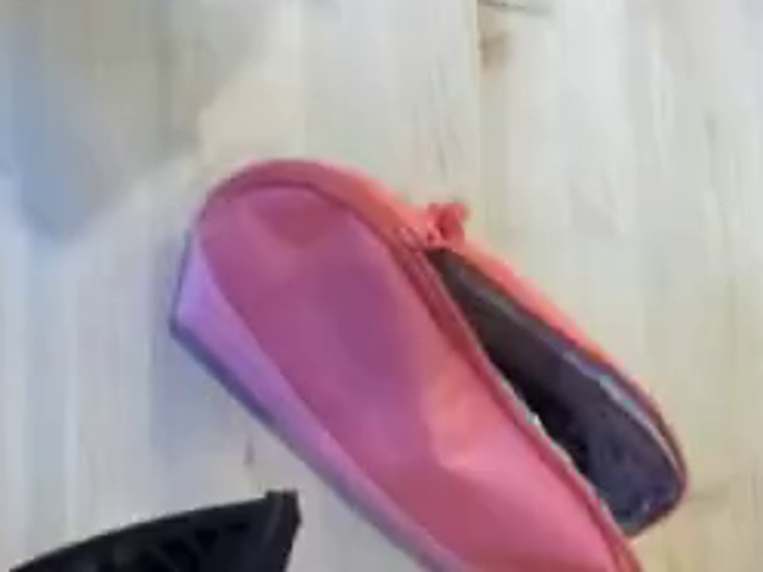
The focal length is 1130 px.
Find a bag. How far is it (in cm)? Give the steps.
Pixel: (407, 361)
Edge pixels: (329, 482), (525, 286)
Size in the image = √((525 - 329)² + (482 - 286)²) = 277 px
Real size ≈ 11.6 cm
Depth = focal length · real size / size in the image = 1130 · 11.6 / 277 = 47.3 cm
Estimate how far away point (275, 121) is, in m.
0.501
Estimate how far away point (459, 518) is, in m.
0.462
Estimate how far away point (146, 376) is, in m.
0.455
